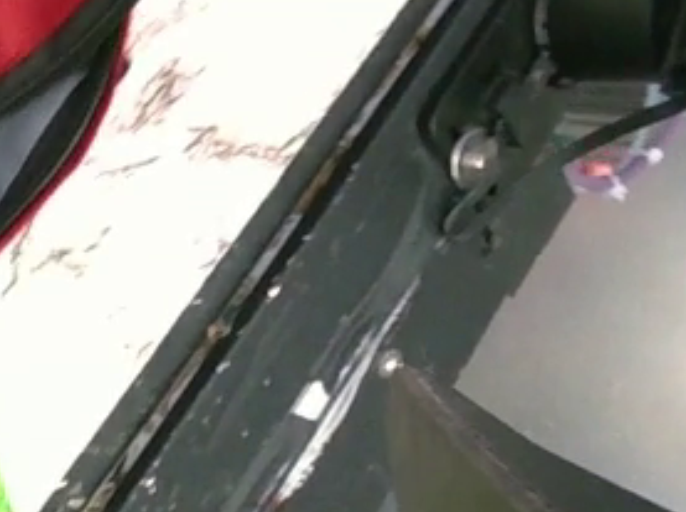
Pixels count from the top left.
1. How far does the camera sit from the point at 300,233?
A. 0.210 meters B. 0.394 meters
B
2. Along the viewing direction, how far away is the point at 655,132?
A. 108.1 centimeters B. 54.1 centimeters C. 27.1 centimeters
B
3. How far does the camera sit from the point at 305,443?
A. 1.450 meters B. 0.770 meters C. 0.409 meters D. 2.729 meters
C
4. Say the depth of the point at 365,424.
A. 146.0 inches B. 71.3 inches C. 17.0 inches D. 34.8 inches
C
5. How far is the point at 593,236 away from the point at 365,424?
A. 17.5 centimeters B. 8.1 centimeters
A
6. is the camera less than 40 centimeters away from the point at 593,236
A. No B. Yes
A
